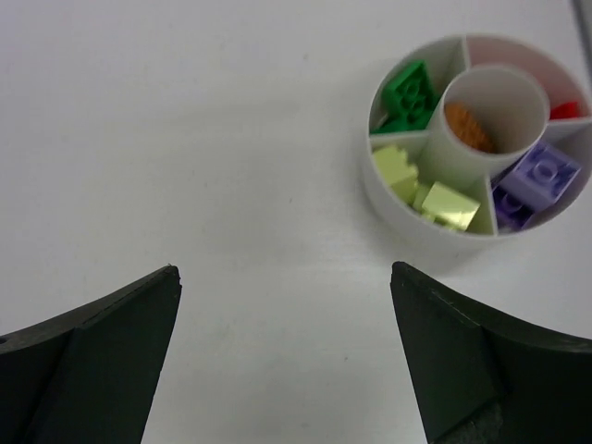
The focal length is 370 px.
Input: What's the left-right separation from the fingertips to the purple lego at (537, 180)?
Output: Right by 0.154m.
Input: For alignment with the pale yellow-green lego at (398, 173), what lateral step should the arm take?
Output: Right by 0.072m.
Input: What's the distance to the purple lego at (537, 180) from the camera position?
Output: 0.223m.
Input: Tell me the along-axis distance from the gripper's tips to the pale yellow-green lego at (398, 173).
Output: 0.101m.
